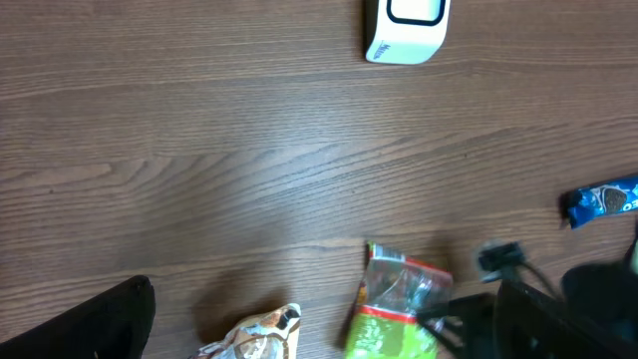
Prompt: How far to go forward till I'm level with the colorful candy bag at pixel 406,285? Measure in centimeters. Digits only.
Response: 24.3

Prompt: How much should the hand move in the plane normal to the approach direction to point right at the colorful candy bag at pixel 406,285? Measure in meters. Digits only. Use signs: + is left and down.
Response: -0.110, 0.232

